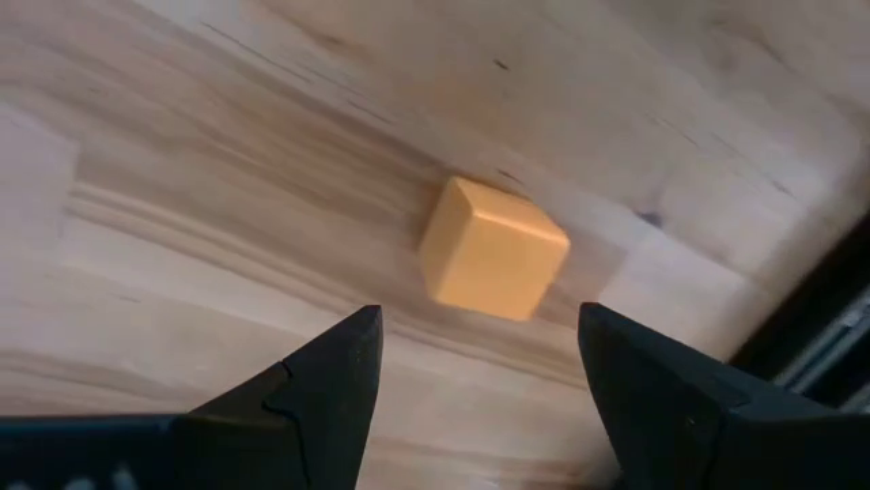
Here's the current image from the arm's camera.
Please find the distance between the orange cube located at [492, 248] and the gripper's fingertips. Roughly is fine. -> 0.02 m
